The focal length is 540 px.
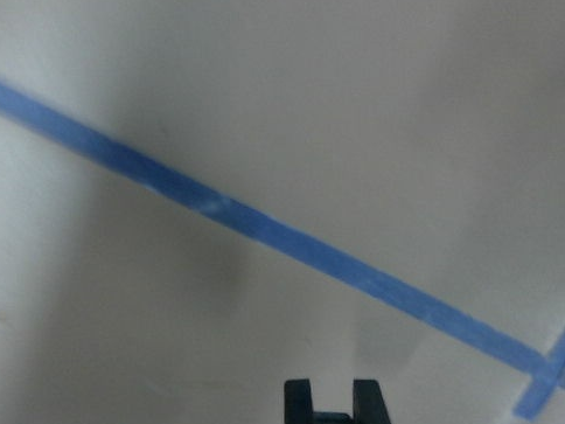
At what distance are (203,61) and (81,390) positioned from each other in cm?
13.0

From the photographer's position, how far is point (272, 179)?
18.6 centimetres

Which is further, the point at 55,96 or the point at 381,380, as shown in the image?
the point at 381,380

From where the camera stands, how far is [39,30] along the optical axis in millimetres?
176

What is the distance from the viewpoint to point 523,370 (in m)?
0.201

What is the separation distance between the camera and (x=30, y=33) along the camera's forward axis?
0.577 ft

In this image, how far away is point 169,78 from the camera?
17.9 centimetres

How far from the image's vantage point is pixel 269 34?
6.91 inches

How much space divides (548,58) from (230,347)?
0.148 meters

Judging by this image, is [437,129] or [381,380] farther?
[381,380]

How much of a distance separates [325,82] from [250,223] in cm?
5.4

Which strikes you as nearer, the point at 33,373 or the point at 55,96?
the point at 55,96

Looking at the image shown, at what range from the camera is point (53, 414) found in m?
0.207

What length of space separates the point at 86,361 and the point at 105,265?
0.039 m

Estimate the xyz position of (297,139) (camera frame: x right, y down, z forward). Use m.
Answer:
(0.005, -0.024, 0.183)

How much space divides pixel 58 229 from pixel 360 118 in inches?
4.37

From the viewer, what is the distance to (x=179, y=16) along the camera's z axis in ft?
0.573

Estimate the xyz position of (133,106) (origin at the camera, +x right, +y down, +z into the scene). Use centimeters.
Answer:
(-4.9, -3.5, 18.1)

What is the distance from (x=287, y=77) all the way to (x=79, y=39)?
6.8 centimetres

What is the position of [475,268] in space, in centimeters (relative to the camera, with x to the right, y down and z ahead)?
(6.9, 2.0, 19.3)

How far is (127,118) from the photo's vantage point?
18.2 cm
